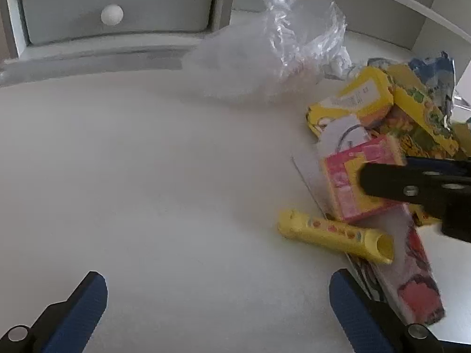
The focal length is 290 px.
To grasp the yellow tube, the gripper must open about 0.7 inches.
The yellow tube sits 6.3 inches from the camera.
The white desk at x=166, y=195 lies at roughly 7.0 inches from the camera.
